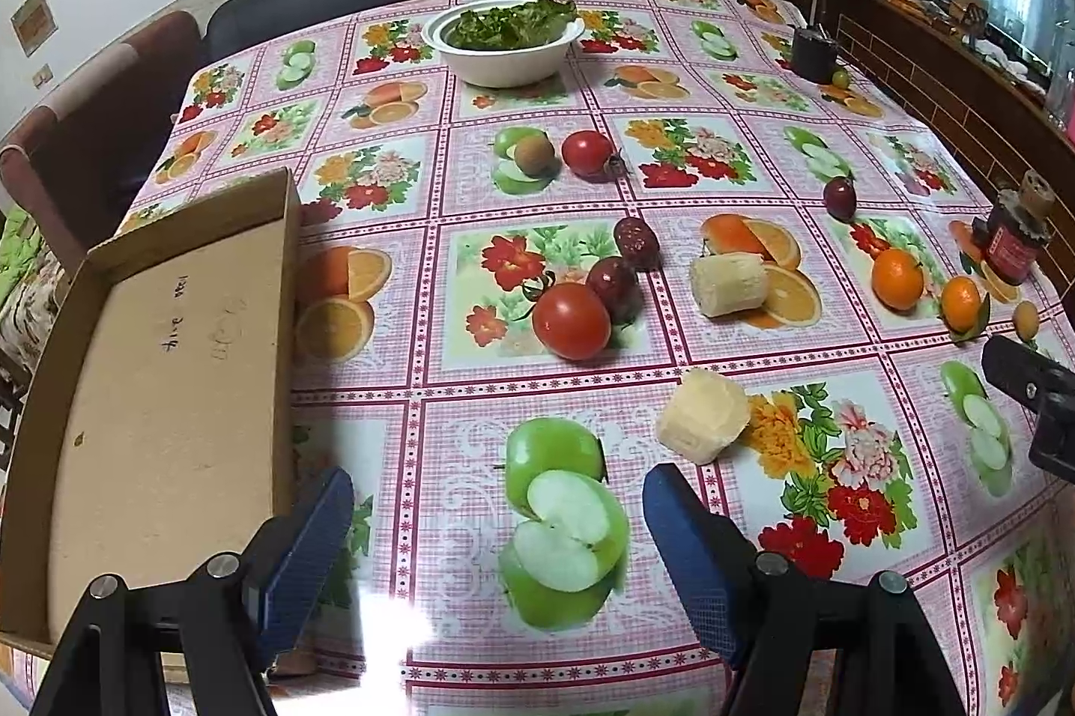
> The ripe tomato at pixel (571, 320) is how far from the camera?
Maybe 19.0 cm.
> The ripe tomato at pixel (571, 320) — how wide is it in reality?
Best guess: 3.1 cm.
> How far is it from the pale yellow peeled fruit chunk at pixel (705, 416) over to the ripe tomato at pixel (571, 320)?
They're about 6.7 cm apart.
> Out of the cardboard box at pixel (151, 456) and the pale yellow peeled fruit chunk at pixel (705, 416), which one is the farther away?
The cardboard box is deeper.
